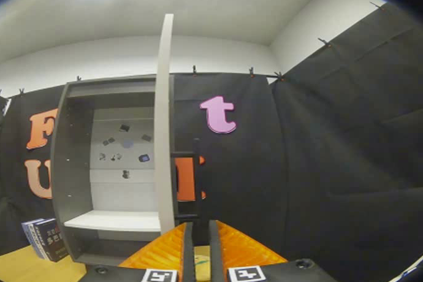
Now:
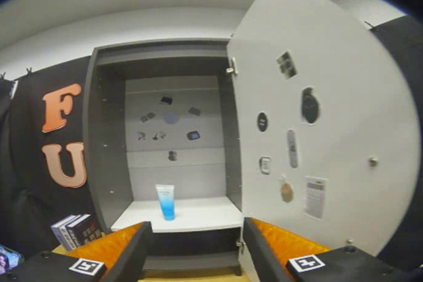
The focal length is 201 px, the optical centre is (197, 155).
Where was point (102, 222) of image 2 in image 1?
[59, 218]
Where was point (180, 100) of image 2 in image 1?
[136, 128]
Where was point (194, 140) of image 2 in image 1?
[144, 162]
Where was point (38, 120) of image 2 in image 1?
[24, 137]
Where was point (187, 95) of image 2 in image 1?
[142, 124]
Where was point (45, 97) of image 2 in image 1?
[32, 118]
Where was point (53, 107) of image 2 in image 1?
[37, 127]
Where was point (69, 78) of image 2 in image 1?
[53, 103]
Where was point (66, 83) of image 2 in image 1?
[50, 107]
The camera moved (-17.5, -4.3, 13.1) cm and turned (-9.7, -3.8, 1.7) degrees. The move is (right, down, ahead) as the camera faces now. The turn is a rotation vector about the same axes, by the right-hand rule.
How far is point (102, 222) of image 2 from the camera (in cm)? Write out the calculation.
In image 1: (59, 218)
Lens distortion: too large to triangulate
Depth ≈ 46.8 cm
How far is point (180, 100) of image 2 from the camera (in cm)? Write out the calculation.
In image 1: (136, 128)
Lens distortion: too large to triangulate
Depth ≈ 77.0 cm
